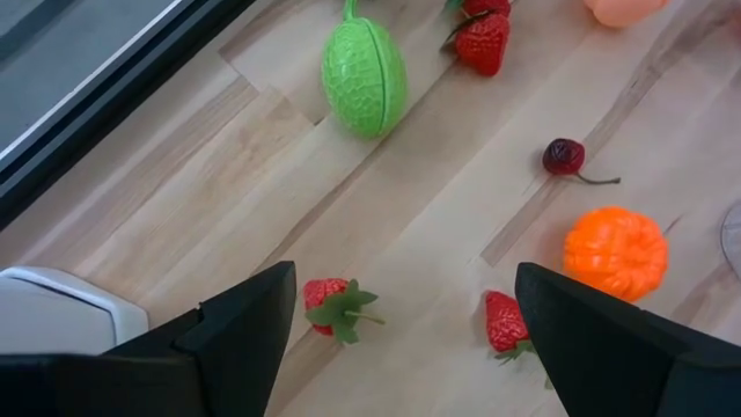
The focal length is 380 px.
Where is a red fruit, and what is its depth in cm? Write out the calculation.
Pixel: (482, 36)
Edges: (456, 36), (505, 48)
Size in pixels = sqrt((505 - 456)^2 + (48 - 36)^2) = 50 px
Physical size: about 3.0 cm
Depth = focal length * physical size / size in pixels = 380 * 3.0 / 50 = 22.8 cm
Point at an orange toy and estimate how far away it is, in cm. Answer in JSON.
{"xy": [616, 256], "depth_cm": 19.4}
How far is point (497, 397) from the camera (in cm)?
21.9
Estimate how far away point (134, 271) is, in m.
0.23
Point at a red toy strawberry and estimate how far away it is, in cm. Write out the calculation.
Pixel: (336, 300)
Edges: (340, 278), (347, 343)
Size in pixels = sqrt((347 - 340)^2 + (343 - 278)^2) = 65 px
Physical size: about 3.5 cm
Depth = focal length * physical size / size in pixels = 380 * 3.5 / 65 = 20.5 cm
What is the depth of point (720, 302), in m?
0.23
